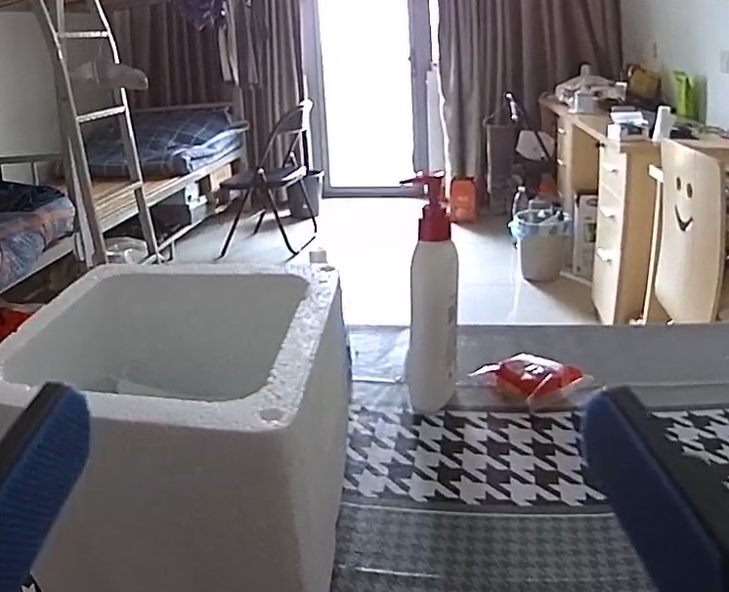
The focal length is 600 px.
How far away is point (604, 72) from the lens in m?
3.432

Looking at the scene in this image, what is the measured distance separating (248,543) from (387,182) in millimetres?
3974

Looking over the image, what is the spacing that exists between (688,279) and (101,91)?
210.3cm

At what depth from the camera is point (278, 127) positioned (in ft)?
9.857

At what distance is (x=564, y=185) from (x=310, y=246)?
136.6 cm

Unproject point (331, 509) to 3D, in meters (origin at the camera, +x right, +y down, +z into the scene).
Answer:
(-0.019, 0.130, 0.348)

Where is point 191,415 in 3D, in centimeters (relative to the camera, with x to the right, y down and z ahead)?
(-6.8, 4.9, 22.8)

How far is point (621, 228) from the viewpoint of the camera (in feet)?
6.080

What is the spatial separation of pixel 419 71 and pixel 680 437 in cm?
371.2

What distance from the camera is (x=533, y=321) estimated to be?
2.318 metres

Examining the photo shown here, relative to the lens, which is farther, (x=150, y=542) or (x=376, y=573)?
(x=376, y=573)

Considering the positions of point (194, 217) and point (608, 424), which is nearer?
point (608, 424)

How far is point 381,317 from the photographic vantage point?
7.904 ft

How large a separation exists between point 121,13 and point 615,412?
14.615ft

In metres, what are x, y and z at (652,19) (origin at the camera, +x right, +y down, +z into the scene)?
(1.579, -1.433, 2.709)

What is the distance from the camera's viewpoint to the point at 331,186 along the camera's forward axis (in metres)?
4.173

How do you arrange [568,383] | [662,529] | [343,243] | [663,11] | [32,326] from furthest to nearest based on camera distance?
[343,243], [663,11], [568,383], [32,326], [662,529]

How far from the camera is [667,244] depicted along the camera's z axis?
1313 millimetres

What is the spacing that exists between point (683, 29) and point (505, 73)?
141.3 centimetres

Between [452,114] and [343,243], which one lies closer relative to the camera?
[343,243]

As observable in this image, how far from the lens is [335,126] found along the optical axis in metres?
4.008

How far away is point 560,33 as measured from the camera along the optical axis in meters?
3.410

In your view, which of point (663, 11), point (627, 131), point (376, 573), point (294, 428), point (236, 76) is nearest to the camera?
point (294, 428)
